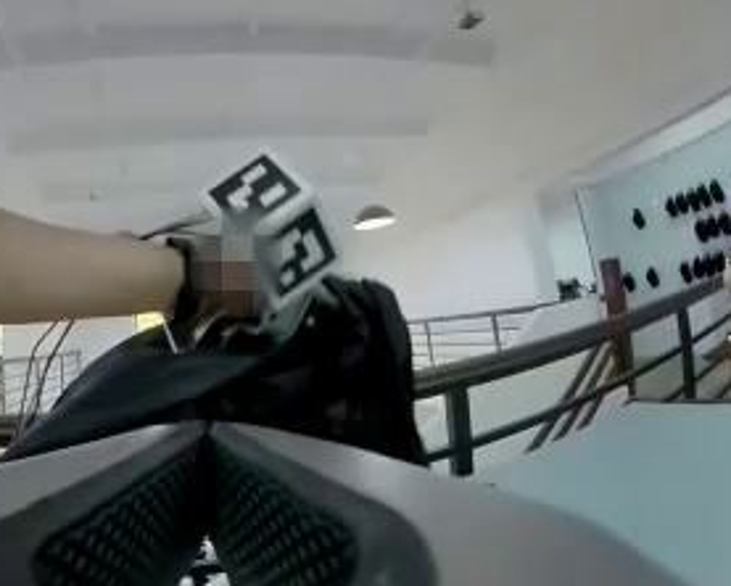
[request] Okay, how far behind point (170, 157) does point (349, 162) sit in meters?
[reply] Around 1.46 m
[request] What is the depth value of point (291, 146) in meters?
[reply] Around 4.93 m
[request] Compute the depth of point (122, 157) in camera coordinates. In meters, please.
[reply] Around 4.00 m
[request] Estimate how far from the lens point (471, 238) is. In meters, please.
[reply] Around 5.43 m
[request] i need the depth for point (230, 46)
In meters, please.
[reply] Around 2.87 m
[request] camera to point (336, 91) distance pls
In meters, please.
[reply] Around 4.14 m
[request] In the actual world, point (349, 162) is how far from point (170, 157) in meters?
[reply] Around 2.65 m
